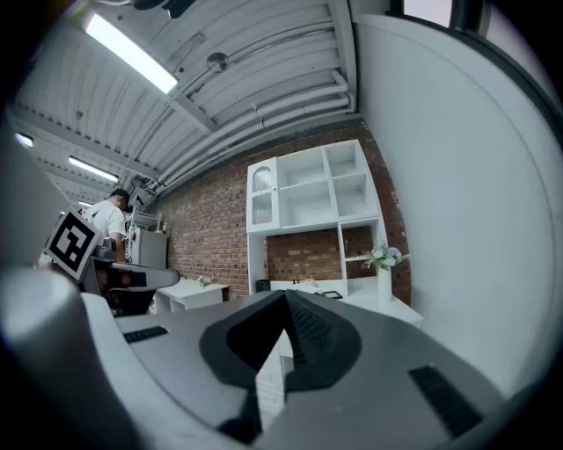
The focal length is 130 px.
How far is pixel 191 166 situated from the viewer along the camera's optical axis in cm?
174.4

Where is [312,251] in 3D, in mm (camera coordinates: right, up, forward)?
(246, -225, 1139)

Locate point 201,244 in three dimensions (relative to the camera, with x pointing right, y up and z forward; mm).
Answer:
(-1159, -258, 1657)

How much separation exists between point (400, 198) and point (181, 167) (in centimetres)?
300.5

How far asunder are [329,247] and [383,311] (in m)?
0.67

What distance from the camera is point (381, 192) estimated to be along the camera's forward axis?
1009 mm

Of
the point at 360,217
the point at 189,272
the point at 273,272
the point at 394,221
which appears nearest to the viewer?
the point at 360,217

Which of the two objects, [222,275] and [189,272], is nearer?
[222,275]

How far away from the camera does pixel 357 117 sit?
3.921 ft

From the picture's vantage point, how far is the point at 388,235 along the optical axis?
936 mm

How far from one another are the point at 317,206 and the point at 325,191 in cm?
14.6

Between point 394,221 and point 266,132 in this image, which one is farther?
point 266,132

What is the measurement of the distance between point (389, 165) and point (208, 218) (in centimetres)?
216.5

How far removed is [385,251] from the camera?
570 millimetres

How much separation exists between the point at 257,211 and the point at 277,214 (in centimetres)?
19.0

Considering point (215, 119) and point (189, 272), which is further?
point (189, 272)

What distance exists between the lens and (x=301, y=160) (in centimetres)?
109.8

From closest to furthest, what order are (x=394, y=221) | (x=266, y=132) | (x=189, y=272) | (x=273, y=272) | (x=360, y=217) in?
1. (x=360, y=217)
2. (x=394, y=221)
3. (x=273, y=272)
4. (x=266, y=132)
5. (x=189, y=272)

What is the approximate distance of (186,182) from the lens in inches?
83.81

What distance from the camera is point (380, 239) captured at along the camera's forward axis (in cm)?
75.1

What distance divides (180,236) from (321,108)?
2.65m

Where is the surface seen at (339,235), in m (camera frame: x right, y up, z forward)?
(0.354, -0.063, 0.815)

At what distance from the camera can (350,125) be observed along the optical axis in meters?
1.22
